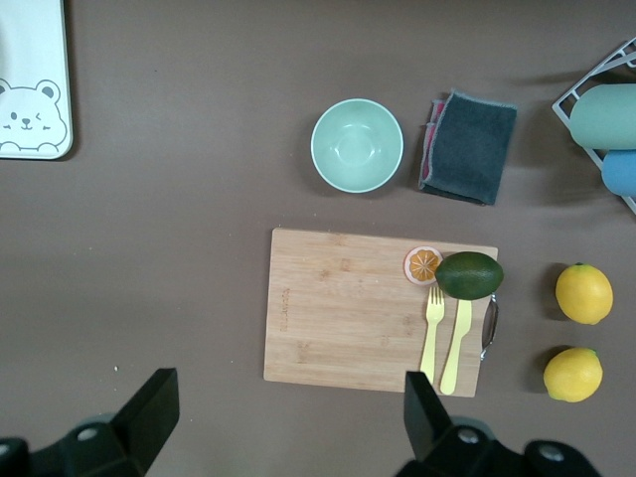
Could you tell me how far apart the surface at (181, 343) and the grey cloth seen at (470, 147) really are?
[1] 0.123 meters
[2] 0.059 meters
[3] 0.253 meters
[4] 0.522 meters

4

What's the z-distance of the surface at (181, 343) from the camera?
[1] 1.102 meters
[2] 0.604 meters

2

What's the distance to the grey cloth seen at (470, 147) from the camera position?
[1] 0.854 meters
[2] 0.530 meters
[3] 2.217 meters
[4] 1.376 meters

2

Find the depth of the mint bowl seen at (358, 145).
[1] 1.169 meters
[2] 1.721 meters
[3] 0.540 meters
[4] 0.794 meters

3

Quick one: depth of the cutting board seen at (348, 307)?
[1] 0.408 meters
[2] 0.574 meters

2

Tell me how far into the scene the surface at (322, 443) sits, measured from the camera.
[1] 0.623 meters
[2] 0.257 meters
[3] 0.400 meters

1

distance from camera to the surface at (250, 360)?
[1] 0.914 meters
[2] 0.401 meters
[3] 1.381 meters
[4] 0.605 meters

4

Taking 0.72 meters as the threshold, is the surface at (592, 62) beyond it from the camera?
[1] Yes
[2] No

2

